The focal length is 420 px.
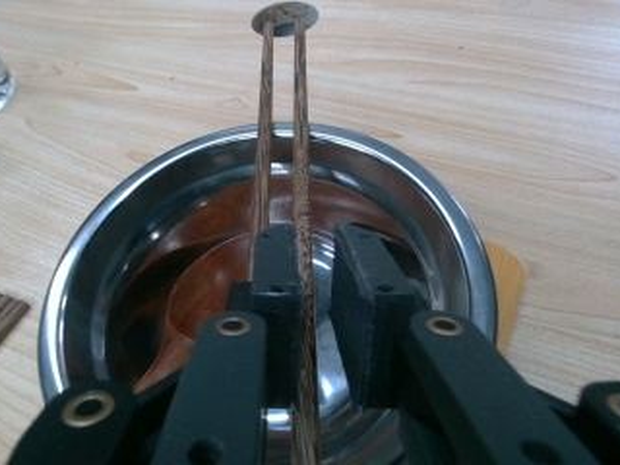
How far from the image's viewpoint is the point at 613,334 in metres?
0.16

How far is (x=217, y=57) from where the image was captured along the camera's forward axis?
0.29m

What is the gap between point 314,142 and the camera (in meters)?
0.16

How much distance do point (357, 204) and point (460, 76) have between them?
0.14 m

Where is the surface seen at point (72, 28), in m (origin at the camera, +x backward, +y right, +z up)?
(-0.331, -0.196, 0.169)

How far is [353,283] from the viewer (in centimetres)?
8.6

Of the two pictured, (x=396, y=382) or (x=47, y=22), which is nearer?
(x=396, y=382)

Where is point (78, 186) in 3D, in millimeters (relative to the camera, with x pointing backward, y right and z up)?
(-224, -129, 25)

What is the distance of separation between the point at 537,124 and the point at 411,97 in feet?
0.22

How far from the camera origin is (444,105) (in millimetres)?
240

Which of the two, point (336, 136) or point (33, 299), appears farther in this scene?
point (33, 299)

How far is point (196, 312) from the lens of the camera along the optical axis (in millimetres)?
138

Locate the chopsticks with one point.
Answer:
(301,148)

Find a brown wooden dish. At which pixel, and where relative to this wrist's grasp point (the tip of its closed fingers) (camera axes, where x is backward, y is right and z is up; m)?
(206,270), offset (-0.049, -0.040, -0.008)

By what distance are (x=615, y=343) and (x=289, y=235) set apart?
13.4 centimetres

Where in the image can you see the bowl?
(448, 223)

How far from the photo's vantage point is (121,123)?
254mm

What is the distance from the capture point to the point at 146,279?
0.16m

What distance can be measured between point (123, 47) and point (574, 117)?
29.9 centimetres

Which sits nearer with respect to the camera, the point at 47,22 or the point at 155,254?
the point at 155,254
